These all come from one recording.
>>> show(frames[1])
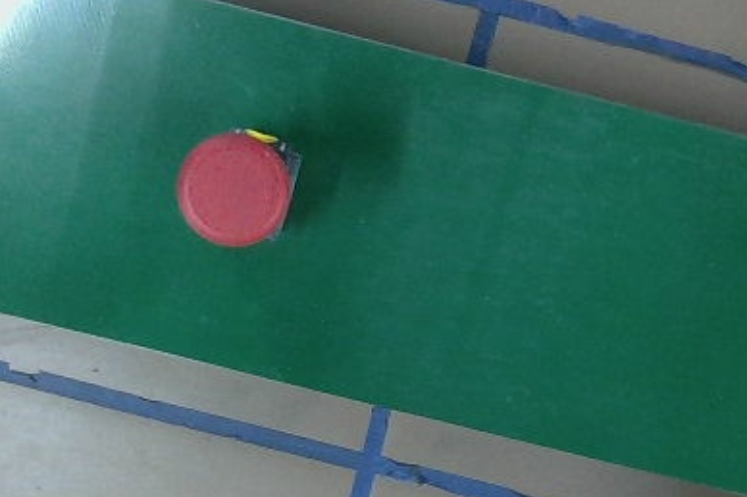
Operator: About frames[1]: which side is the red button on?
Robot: left
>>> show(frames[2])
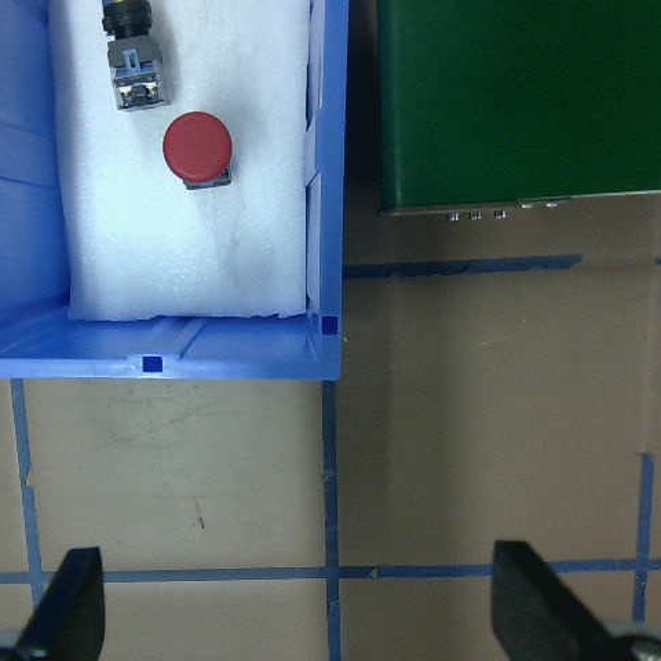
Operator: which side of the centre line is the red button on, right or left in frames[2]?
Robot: left
